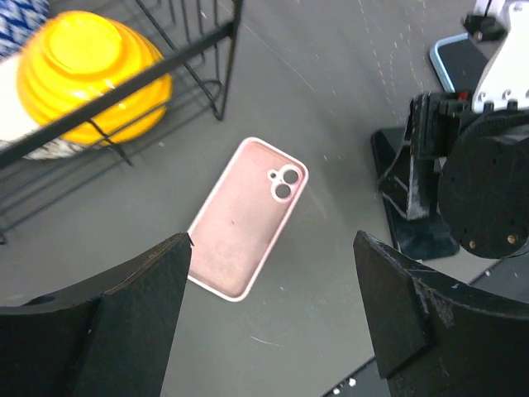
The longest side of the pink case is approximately 155 mm.
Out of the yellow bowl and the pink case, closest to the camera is the yellow bowl.
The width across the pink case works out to 79 mm.
